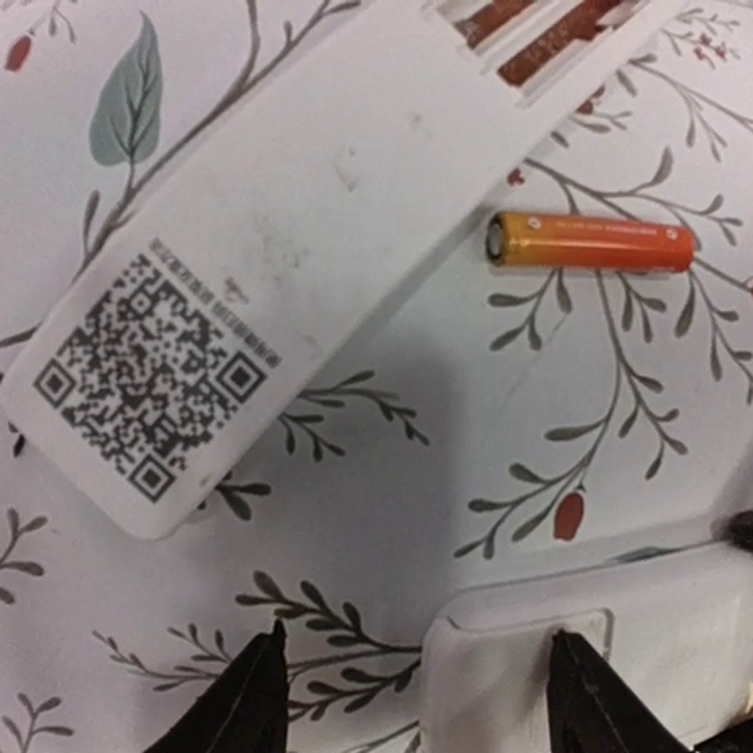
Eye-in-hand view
**Question:** What distance lies between the battery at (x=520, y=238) and the tips of the gripper?
(1) 4.0 centimetres
(2) 7.8 centimetres
**Answer:** (2) 7.8 centimetres

